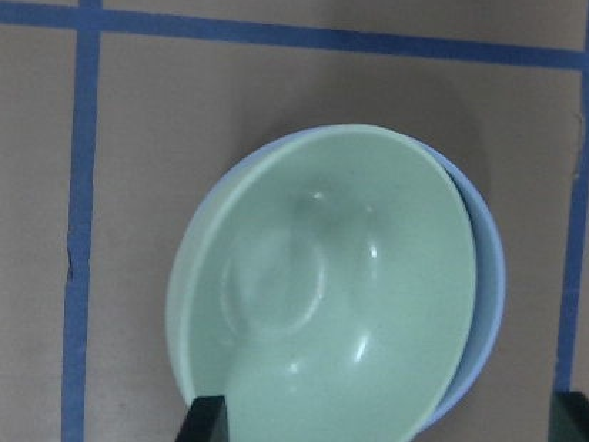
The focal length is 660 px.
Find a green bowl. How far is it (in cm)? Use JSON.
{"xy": [320, 297], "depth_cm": 31.3}
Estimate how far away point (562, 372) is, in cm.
34.6
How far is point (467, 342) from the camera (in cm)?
28.8
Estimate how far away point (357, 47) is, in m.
0.313
